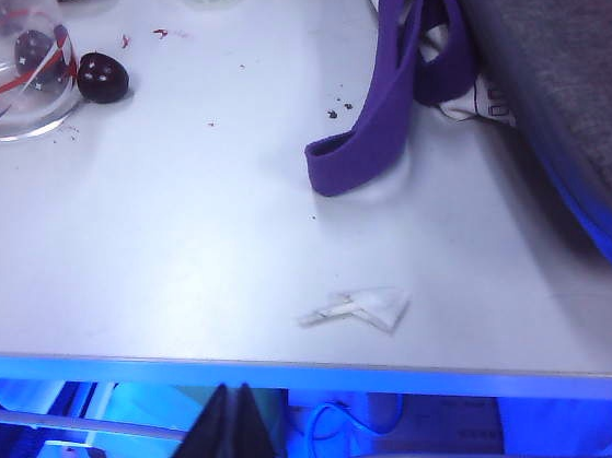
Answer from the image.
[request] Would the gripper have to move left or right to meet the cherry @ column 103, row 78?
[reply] left
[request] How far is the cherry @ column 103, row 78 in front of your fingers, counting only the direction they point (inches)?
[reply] 8.2 in
